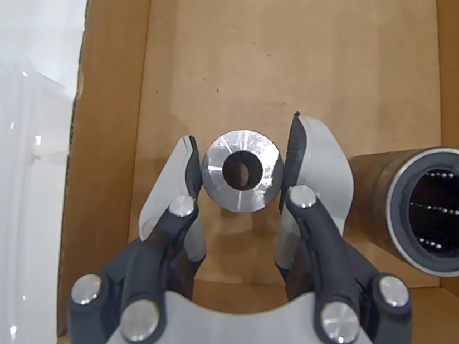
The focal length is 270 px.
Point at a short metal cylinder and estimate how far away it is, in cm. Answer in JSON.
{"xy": [433, 192], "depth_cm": 12.2}
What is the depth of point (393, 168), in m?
0.109
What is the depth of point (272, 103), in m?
0.178
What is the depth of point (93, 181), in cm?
12.4
